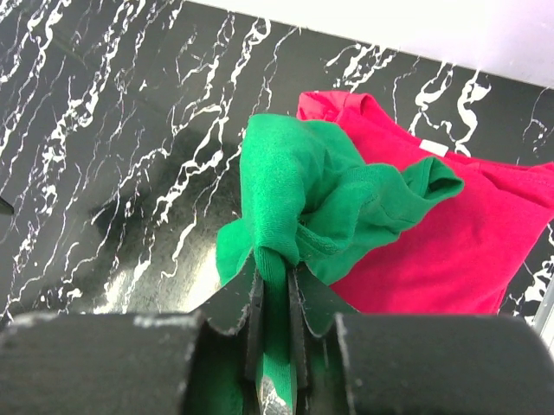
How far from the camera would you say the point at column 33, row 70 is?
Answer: Approximately 0.520 m.
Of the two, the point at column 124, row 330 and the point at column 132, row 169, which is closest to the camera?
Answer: The point at column 124, row 330.
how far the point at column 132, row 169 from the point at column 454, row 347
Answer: About 0.461 m apart.
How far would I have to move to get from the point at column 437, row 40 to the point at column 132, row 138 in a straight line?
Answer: They're about 0.374 m apart.
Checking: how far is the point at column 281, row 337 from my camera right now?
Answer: I'd say 0.110 m.
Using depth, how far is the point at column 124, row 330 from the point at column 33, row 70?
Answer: About 0.652 m apart.
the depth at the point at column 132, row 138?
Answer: That's 0.445 m.
